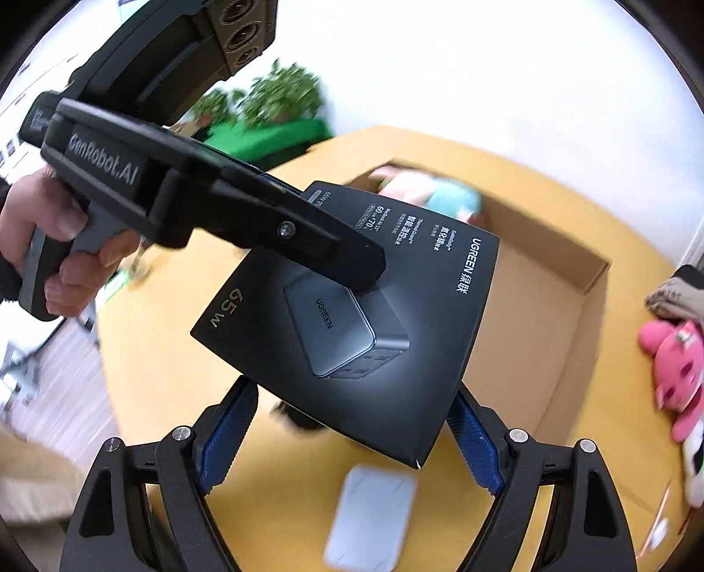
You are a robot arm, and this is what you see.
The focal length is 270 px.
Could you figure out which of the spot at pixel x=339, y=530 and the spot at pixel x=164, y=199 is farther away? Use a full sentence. Of the spot at pixel x=339, y=530 and the spot at pixel x=164, y=199, the one with the larger depth is the spot at pixel x=339, y=530.
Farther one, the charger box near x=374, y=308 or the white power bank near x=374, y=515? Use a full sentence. Of the charger box near x=374, y=308 and the white power bank near x=374, y=515, the camera is farther from the white power bank.
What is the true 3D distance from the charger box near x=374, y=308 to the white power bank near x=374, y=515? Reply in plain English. Straight-line distance, the charger box near x=374, y=308 to the white power bank near x=374, y=515: 22.1 cm.
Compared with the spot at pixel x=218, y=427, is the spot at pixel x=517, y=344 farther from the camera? yes
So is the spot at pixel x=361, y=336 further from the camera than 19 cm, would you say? no
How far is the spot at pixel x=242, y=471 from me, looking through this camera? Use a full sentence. The camera's distance to the spot at pixel x=242, y=471 comes out to 25.5 cm.
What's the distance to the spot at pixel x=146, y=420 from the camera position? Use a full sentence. In camera coordinates, the spot at pixel x=146, y=420 has a depth of 29.3 cm.
